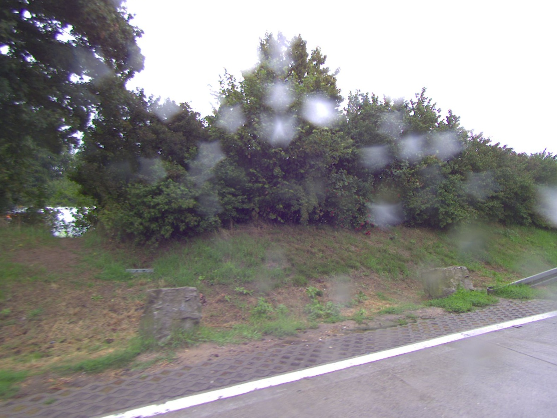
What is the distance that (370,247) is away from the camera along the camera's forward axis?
9661mm

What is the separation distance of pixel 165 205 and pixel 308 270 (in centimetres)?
345

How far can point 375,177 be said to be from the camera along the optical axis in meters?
11.8

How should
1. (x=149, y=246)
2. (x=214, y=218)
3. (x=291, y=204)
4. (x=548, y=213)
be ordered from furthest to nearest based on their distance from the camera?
(x=548, y=213) → (x=291, y=204) → (x=214, y=218) → (x=149, y=246)

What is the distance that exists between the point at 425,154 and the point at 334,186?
358cm

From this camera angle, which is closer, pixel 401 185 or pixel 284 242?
pixel 284 242

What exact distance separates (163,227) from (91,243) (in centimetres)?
149

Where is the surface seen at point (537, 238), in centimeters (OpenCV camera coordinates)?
(1022, 113, 1351)

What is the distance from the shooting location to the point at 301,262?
8.10 meters

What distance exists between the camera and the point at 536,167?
15606mm

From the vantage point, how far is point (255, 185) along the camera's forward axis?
9151 millimetres

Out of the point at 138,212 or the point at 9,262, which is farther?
the point at 138,212

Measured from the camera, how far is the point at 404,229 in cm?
1158

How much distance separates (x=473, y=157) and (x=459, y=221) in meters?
2.61

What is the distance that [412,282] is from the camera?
8.96m

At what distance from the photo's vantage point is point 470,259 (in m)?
10.6

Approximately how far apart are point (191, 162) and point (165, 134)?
90 centimetres

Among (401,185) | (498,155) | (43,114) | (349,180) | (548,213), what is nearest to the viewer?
(43,114)

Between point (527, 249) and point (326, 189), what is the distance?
8.15 m

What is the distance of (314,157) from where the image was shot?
30.4 feet

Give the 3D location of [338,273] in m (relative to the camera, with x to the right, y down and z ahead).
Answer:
(1.39, 1.45, 8.07)

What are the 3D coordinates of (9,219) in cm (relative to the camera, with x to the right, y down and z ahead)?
(-552, 21, 724)

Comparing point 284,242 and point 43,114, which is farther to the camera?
point 284,242
